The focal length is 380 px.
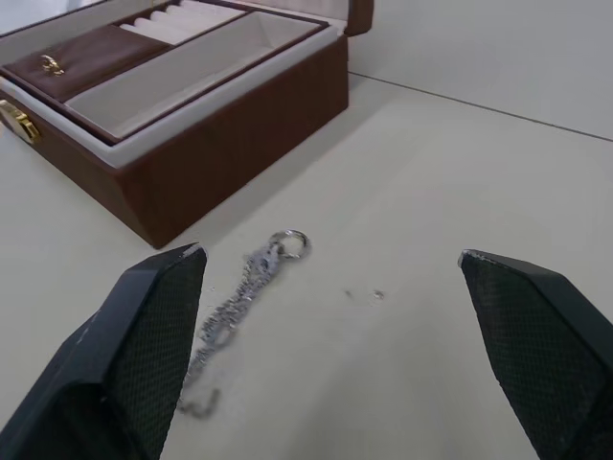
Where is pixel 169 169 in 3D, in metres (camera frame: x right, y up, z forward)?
(-0.064, 0.028, 0.177)

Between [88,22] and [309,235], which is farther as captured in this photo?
[88,22]

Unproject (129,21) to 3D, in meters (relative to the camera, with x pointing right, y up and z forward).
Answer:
(-0.129, 0.153, 0.274)

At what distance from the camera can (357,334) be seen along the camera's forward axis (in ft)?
0.50

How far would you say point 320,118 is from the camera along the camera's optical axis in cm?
25.1

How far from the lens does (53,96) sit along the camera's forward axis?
0.647 ft

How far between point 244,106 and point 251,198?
5.1cm

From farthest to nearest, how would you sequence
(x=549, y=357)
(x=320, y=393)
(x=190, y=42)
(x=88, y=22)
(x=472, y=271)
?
(x=88, y=22)
(x=190, y=42)
(x=320, y=393)
(x=472, y=271)
(x=549, y=357)

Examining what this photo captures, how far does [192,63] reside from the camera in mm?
232

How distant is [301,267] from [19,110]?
18.3cm

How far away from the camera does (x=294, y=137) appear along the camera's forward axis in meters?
0.24

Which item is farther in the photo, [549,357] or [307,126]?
[307,126]

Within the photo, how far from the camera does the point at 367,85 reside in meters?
0.29

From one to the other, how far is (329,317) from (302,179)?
9.3 cm

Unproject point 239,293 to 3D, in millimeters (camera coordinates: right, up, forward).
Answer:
(-30, -30, 172)

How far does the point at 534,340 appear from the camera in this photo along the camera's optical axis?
71 millimetres

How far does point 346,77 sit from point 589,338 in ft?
0.75

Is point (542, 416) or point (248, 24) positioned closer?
point (542, 416)

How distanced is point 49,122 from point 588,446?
0.785 feet

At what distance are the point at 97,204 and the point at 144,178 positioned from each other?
78mm

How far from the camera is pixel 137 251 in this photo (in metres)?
0.20

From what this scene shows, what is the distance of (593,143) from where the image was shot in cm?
21.8

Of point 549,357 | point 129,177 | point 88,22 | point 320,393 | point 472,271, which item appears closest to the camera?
point 549,357
